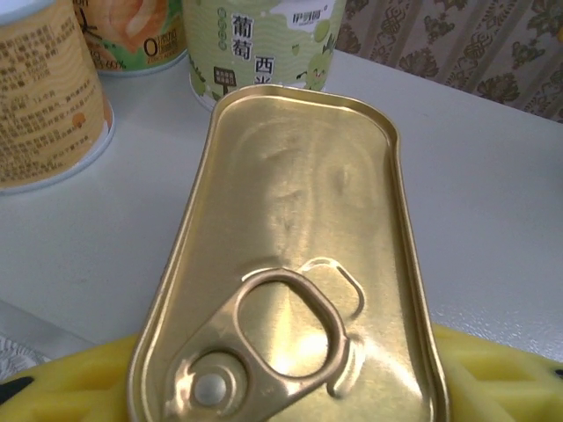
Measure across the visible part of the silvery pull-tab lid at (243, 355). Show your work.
Actual span ≈ 2.0 cm
Opposite edges: (207, 321), (292, 403)
Span in pixels = √((292 - 207)² + (403 - 321)²) = 118 px
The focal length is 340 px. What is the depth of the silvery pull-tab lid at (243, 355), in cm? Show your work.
Depth = focal length × actual span / span in pixels = 340 × 2.0 / 118 = 5.8 cm
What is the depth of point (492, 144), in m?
0.19
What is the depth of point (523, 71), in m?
0.55
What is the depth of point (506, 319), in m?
0.13
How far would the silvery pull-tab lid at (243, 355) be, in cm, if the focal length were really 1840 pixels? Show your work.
Depth = focal length × actual span / span in pixels = 1840 × 2.0 / 118 = 31.2 cm
